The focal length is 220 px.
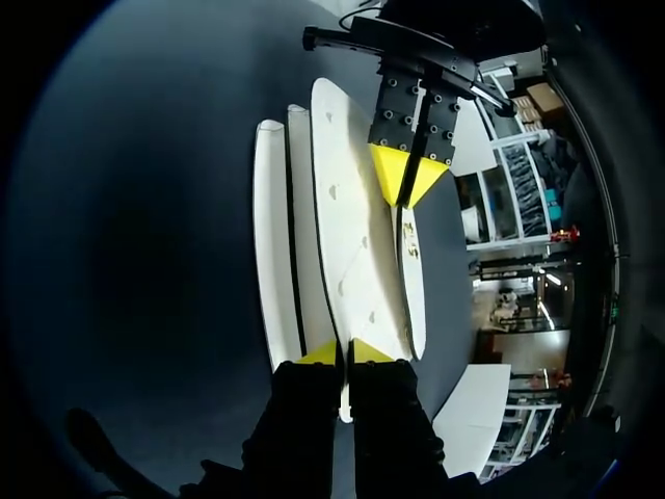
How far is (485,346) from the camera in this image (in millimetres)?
2943

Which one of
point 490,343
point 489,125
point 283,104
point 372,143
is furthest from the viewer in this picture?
point 490,343

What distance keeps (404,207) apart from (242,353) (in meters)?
0.142

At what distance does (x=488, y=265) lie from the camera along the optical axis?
2.200 m

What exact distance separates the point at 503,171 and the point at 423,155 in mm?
2714

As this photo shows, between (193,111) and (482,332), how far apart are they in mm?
4094

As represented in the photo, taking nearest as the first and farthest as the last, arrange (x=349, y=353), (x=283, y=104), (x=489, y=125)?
1. (x=349, y=353)
2. (x=283, y=104)
3. (x=489, y=125)

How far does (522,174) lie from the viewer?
170.7 centimetres

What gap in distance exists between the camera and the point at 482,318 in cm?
311.4

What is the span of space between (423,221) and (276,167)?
25.8 centimetres

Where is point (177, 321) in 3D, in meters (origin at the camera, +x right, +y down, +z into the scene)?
(-0.090, 0.035, 0.090)

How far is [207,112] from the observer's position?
0.105 meters

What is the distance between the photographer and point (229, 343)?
0.111m

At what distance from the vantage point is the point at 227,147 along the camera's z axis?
119mm

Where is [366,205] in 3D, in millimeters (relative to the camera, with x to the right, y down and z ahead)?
(14, -33, 137)

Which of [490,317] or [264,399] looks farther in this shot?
[490,317]

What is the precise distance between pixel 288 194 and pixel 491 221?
2.524 metres

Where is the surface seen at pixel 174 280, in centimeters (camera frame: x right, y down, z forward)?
(-9.1, 1.2, 9.2)

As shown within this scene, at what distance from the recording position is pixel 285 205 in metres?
0.146

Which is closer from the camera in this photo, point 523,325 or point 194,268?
point 194,268

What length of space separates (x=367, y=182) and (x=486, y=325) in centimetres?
395.3

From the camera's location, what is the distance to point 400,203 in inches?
5.62

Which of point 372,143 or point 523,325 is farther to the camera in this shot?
point 523,325
